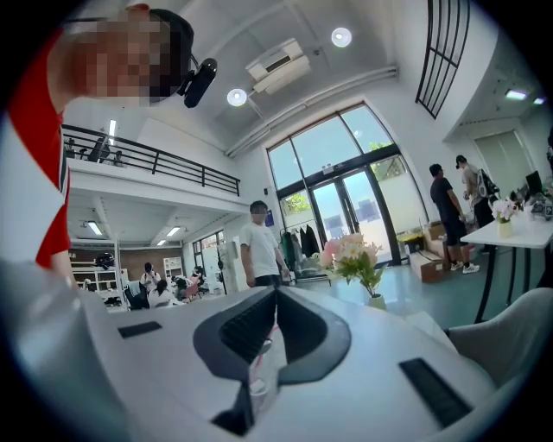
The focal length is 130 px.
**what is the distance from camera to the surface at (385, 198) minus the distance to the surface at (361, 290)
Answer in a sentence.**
Along the optical axis, the surface at (385, 198) lies beyond the surface at (361, 290) by 0.58 m.

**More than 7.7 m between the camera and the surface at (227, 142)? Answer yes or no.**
No.

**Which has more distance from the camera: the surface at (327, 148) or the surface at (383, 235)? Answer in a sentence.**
Ranking the surface at (383, 235) and the surface at (327, 148) by depth, the farther comes out as the surface at (327, 148).

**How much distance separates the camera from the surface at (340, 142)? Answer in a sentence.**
The estimated depth of the surface at (340, 142) from the camera is 3.08 m.

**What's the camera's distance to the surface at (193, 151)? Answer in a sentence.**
The z-distance from the camera to the surface at (193, 151) is 3.18 m.

